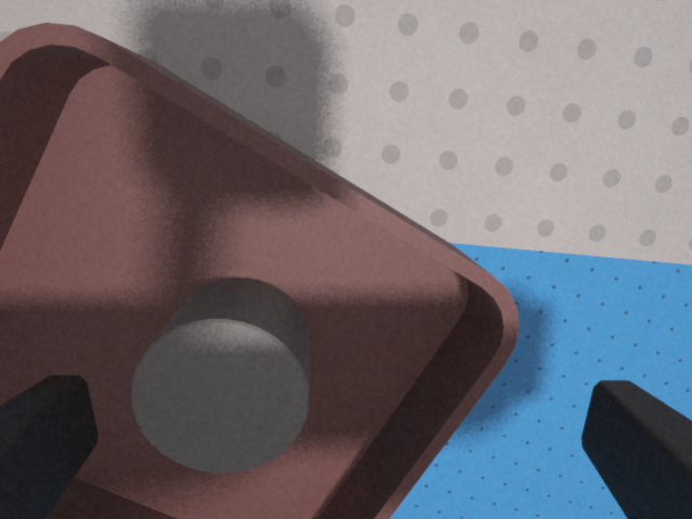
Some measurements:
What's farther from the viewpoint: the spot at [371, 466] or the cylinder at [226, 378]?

The spot at [371, 466]

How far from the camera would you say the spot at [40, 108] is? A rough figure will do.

9 cm

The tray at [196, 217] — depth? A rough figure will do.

11 cm

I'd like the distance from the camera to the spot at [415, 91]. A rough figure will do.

11 cm

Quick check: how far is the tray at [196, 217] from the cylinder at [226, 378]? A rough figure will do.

4 cm

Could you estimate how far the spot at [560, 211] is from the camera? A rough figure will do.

12 cm

